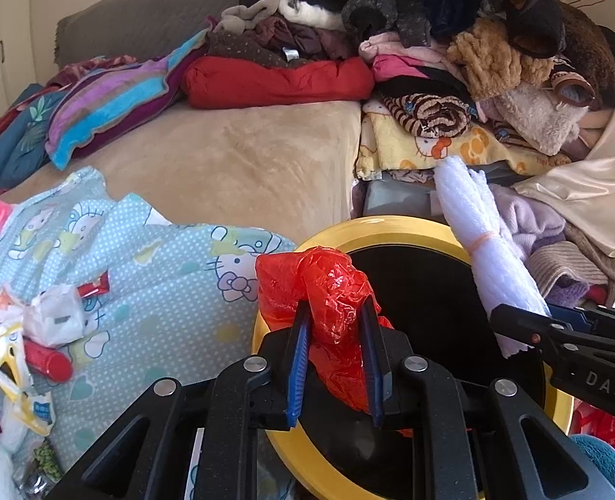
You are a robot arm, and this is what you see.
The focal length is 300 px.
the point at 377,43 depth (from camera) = 63 cm.
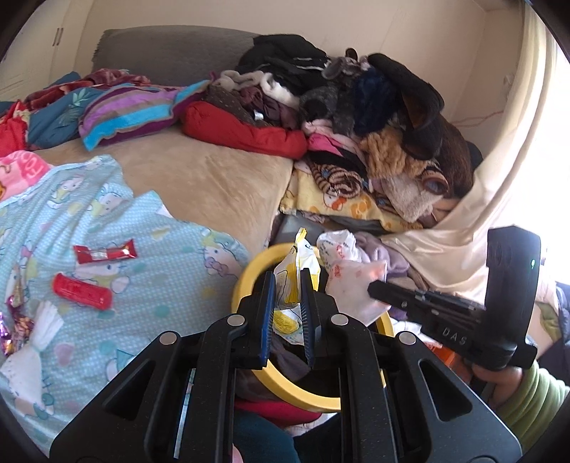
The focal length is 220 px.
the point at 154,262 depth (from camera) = 28 cm.
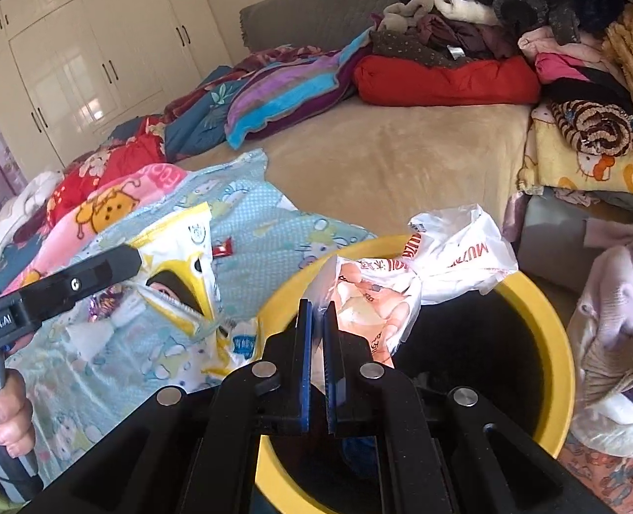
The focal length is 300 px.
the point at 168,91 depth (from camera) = 236 cm.
